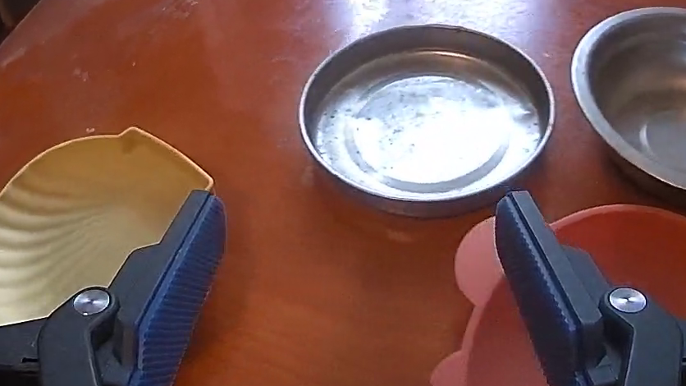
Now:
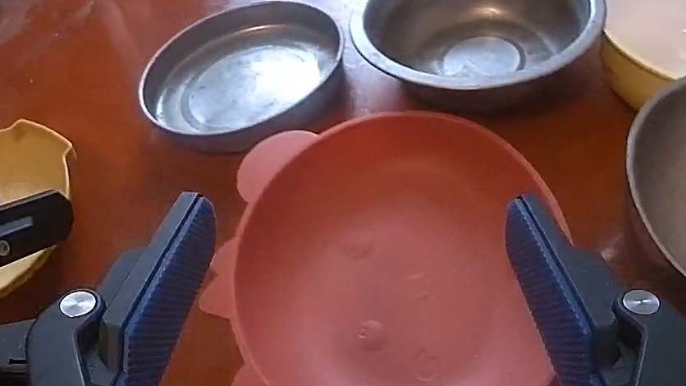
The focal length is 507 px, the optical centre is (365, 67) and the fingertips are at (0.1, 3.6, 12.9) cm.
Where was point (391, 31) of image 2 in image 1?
[601, 90]
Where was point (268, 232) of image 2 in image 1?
[503, 349]
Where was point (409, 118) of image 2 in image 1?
[647, 216]
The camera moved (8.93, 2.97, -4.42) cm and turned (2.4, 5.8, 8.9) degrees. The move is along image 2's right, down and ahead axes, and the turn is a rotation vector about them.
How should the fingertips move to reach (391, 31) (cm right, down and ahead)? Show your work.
In image 1: (601, 90)
Lens distortion: too large to triangulate
Estimated depth ≈ 31.4 cm
Right of the camera = (x - centre x) * depth / focal length = (391 - 365) * 31.4 / 507 = 1.6 cm
Down from the camera = (y - centre y) * depth / focal length = (31 - 67) * 31.4 / 507 = -2.2 cm
From the fingertips = (right, down, depth) - fingertips = (1.6, -2.2, 31.4) - (0.1, 3.6, 12.9) = (1.5, -5.8, 18.5) cm
If I closed now, would that point be between the fingertips? no
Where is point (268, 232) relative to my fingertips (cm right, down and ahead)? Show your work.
In image 1: (503, 349)
Lens distortion: too large to triangulate
Estimated depth ≈ 21.1 cm
Right of the camera ≈ -4.3 cm
Down from the camera ≈ 7.2 cm
From the fingertips = (right, down, depth) - fingertips = (-4.3, 7.2, 21.1) - (0.1, 3.6, 12.9) = (-4.4, 3.6, 8.2) cm
If I closed now, would that point be between the fingertips? no
